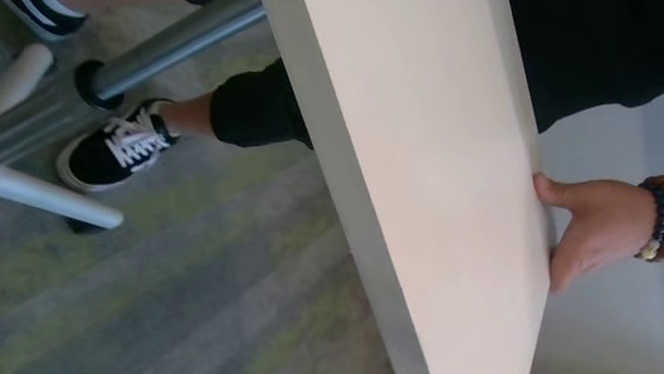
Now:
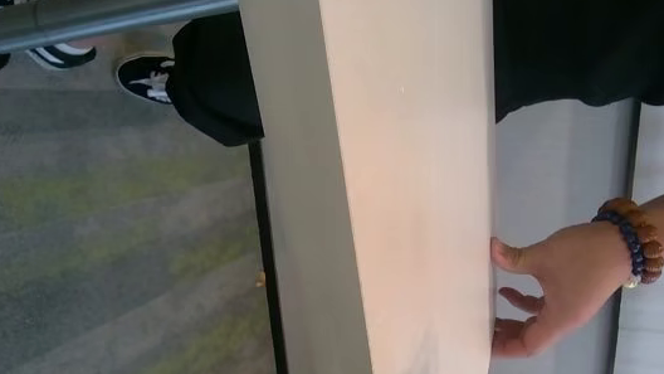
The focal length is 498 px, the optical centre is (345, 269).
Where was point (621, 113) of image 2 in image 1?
out of view
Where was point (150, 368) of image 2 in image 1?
[273, 339]
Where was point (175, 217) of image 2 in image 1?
[265, 204]
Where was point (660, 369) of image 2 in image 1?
out of view
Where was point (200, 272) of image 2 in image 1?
[297, 249]
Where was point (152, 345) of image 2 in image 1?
[271, 319]
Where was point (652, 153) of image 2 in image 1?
out of view
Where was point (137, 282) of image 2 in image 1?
[247, 267]
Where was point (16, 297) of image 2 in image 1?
[157, 294]
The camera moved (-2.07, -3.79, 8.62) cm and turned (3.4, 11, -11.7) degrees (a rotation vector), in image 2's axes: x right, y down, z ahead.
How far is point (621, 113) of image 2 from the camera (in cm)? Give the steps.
In image 1: out of view, so can't triangulate
Depth ~ 108.9 cm
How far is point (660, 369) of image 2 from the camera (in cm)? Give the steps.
In image 1: out of view, so can't triangulate
Depth ~ 119.8 cm
